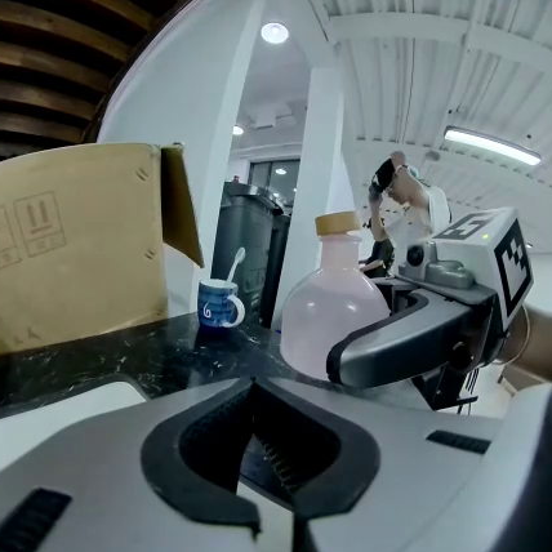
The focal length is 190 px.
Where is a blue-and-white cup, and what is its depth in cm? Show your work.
Location: (219, 307)
Endpoints: (197, 303), (243, 303)
Apparent size = 243 - 197 = 46 px
Actual size: about 8.5 cm
Distance from the camera = focal length * actual size / apparent size = 190 * 8.5 / 46 = 35.1 cm
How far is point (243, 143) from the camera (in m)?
4.24
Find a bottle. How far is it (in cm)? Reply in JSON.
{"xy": [337, 299], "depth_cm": 11.4}
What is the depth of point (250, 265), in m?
1.08
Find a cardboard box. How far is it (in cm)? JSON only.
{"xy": [74, 275], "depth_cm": 21.1}
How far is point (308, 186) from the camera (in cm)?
126.4
